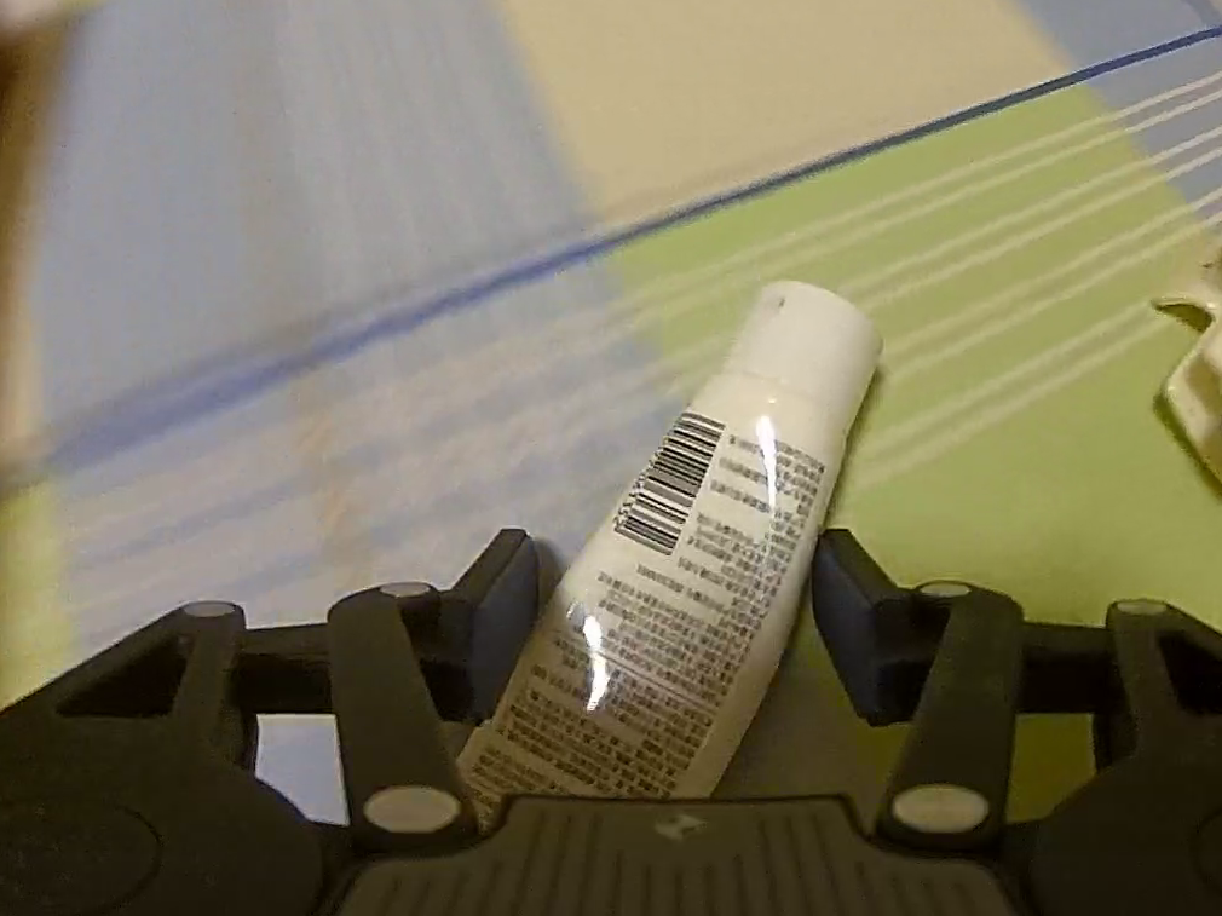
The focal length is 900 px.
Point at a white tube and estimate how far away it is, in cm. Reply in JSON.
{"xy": [691, 534], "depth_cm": 14.2}
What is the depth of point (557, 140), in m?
0.210
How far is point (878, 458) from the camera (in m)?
0.170
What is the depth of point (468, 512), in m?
0.165
